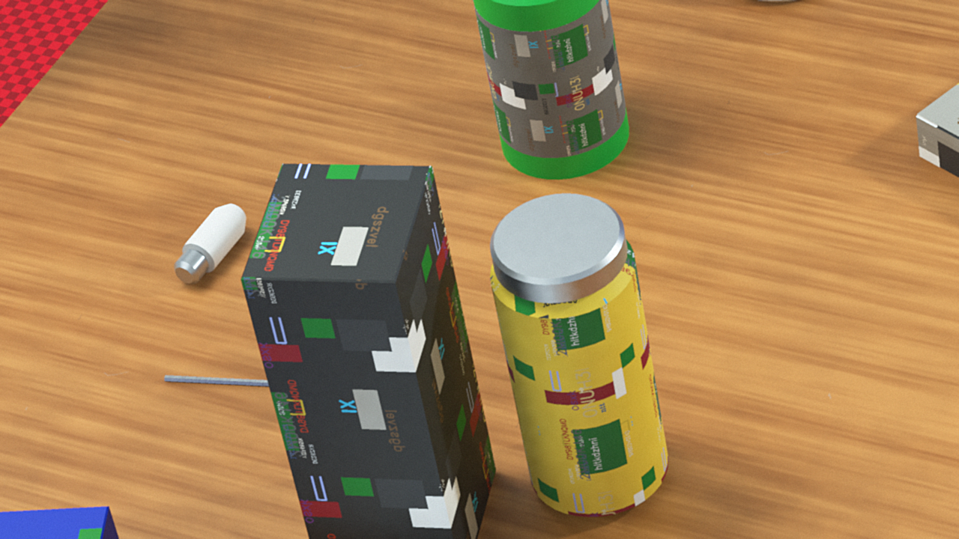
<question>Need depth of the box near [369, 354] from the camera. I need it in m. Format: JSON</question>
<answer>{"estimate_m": 1.6}</answer>
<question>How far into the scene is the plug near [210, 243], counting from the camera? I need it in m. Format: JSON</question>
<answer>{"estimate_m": 1.9}</answer>
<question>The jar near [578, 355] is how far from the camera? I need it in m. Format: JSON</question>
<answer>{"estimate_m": 1.6}</answer>
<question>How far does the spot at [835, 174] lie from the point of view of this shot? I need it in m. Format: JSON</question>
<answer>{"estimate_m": 1.9}</answer>
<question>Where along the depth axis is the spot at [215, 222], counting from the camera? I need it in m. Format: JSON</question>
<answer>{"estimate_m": 1.9}</answer>
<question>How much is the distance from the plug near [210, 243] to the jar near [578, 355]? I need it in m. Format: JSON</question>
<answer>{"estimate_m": 0.3}</answer>
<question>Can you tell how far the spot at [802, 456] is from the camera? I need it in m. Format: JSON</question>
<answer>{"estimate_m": 1.7}</answer>
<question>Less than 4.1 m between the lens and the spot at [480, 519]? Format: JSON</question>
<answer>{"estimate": true}</answer>
